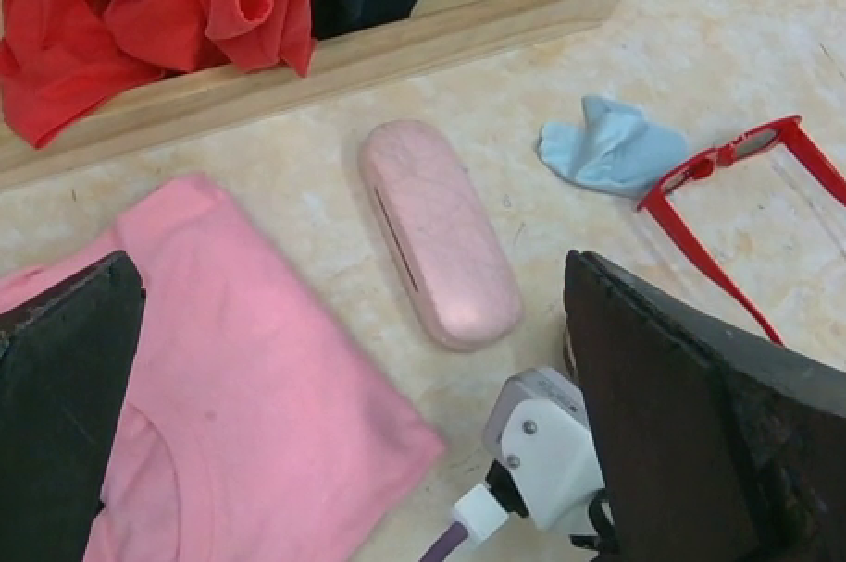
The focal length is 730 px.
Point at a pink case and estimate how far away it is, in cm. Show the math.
Pixel: (445, 250)
Edge pixels: (389, 122), (486, 342)
Size in the image = sqrt((486 - 389)^2 + (342 - 122)^2) = 240 px
Physical size ≈ 15.5 cm
Depth = focal length * physical size / size in the image = 730 * 15.5 / 240 = 47.1 cm
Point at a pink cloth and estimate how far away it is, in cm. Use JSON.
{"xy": [263, 450], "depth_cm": 37.9}
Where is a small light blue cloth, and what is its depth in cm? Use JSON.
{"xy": [619, 154], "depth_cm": 52.6}
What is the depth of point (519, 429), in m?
0.294
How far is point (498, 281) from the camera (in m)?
0.438
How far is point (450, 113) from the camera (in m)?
0.539
